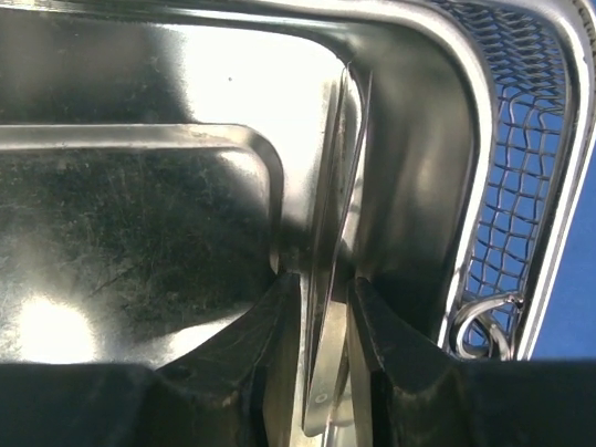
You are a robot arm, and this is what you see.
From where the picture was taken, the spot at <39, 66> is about 0.108 m away.
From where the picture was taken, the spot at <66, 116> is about 0.113 m away.
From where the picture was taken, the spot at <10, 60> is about 0.105 m away.
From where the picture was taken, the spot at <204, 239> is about 0.137 m away.
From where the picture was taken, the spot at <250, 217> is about 0.141 m away.
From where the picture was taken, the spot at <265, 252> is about 0.148 m away.
